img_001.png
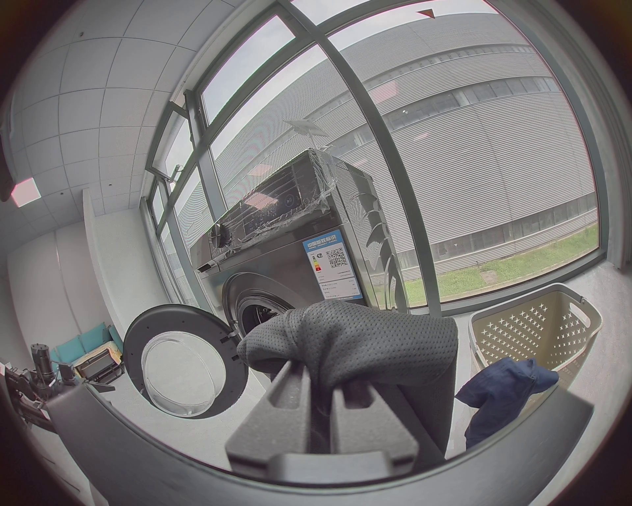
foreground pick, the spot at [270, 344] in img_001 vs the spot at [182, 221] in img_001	spot at [270, 344] in img_001
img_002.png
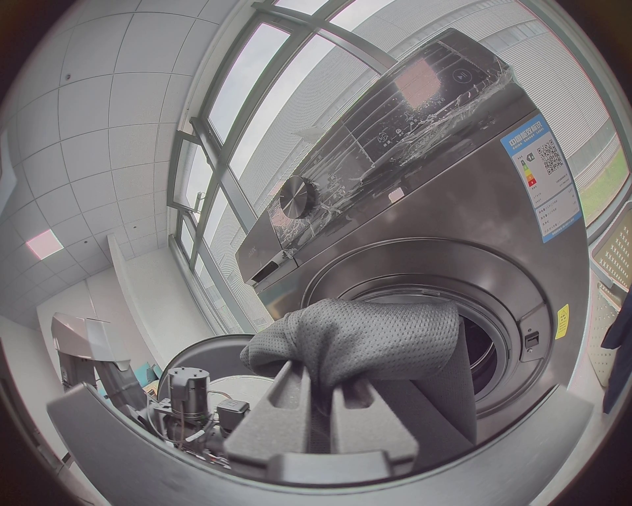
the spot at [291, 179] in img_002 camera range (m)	0.22
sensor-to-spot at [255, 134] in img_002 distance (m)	1.18
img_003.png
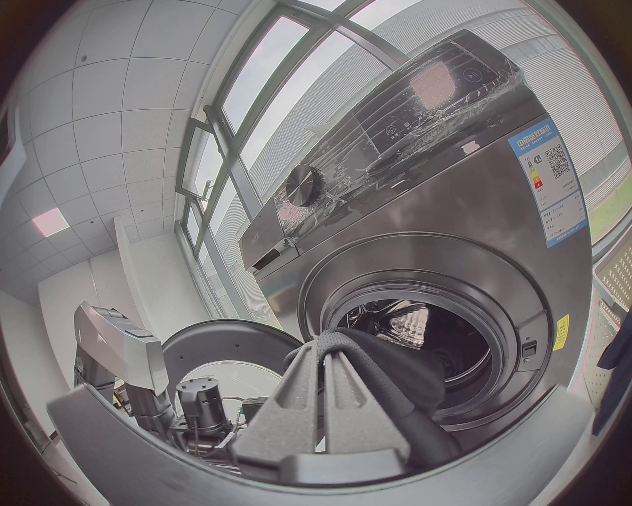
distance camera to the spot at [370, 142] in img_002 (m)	0.15
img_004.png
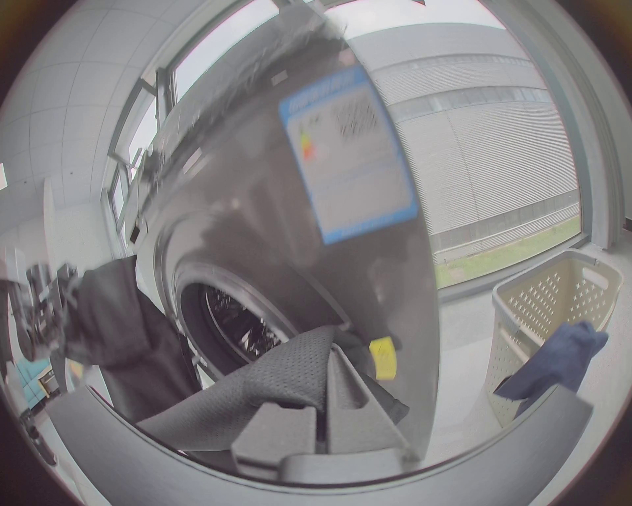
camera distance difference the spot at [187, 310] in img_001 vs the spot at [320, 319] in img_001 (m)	0.36
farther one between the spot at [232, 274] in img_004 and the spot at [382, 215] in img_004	spot at [232, 274] in img_004
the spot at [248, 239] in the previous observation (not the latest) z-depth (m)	0.38
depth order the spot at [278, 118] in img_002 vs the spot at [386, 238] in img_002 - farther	spot at [278, 118] in img_002
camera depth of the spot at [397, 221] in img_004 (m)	0.10
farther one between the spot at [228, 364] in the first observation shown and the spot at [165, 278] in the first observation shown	spot at [165, 278] in the first observation shown
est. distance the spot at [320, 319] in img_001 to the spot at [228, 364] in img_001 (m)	0.61
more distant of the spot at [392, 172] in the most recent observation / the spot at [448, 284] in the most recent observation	spot at [448, 284] in the most recent observation
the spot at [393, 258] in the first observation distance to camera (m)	0.48
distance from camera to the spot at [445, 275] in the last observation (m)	0.80
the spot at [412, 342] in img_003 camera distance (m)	0.51
